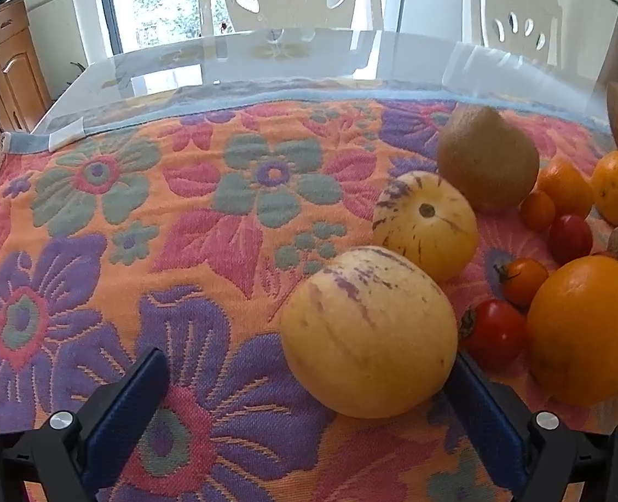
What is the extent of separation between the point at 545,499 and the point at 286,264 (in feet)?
0.413

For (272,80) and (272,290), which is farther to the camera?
(272,80)

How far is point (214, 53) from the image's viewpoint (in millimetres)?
354

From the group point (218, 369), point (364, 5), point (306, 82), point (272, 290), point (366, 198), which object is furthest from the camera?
point (364, 5)

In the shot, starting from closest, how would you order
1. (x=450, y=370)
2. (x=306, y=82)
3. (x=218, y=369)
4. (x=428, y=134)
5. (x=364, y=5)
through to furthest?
(x=450, y=370), (x=218, y=369), (x=428, y=134), (x=306, y=82), (x=364, y=5)

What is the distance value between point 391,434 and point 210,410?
0.205 feet

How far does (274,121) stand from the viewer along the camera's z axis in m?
0.214

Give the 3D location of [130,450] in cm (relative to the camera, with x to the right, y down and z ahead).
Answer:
(-5.1, 5.6, 7.4)

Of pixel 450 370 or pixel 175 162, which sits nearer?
pixel 450 370

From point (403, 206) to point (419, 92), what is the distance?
0.676 feet

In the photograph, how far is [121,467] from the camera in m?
0.067

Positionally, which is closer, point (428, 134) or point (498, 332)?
point (498, 332)

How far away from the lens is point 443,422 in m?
0.104

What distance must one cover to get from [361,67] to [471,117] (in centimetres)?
21.4

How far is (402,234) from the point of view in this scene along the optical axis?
0.406ft

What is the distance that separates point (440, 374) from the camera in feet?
0.281

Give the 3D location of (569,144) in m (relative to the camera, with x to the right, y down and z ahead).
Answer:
(0.243, -0.100, 0.235)

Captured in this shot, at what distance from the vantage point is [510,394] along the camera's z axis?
0.077 m

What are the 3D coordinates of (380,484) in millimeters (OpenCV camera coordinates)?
(24, 76, 90)

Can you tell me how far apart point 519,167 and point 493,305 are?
3.25 inches

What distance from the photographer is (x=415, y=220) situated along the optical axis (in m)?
0.121

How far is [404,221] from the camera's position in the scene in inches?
4.86

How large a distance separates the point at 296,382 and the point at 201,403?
34 mm
